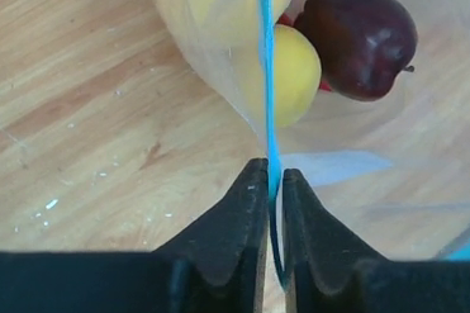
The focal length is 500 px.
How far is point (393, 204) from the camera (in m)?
0.421
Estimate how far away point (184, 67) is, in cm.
37.2
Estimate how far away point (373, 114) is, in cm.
42.2
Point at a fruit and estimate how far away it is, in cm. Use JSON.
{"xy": [362, 33], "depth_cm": 30.1}
